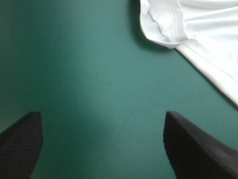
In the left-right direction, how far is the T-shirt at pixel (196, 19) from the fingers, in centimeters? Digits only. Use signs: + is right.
+17.7
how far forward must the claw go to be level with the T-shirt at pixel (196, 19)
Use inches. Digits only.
11.8
